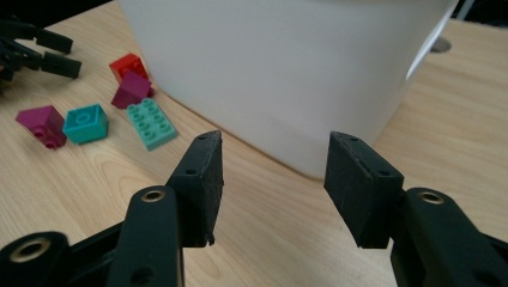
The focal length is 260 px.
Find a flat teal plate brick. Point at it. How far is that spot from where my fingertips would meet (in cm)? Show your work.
Where the fingertips would meet: at (274, 158), depth ≈ 11.2 cm
Flat teal plate brick: at (151, 122), depth ≈ 26.3 cm
Forward = object depth − fingertip depth = 26.3 − 11.2 = 15.1 cm
Right of the fingertips ≈ -11.2 cm
Down from the fingertips ≈ -2.8 cm
Distance = √(forward² + right² + down²) = √(15.1² + (-11.2)² + (-2.8)²) = 19.0 cm
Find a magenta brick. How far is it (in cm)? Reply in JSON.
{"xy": [132, 89], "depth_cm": 28.0}
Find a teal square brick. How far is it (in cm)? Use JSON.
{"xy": [86, 122], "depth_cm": 25.5}
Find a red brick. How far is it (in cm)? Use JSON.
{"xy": [128, 65], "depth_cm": 30.1}
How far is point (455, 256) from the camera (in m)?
0.051
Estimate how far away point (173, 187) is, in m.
0.074
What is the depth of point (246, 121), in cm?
21.1
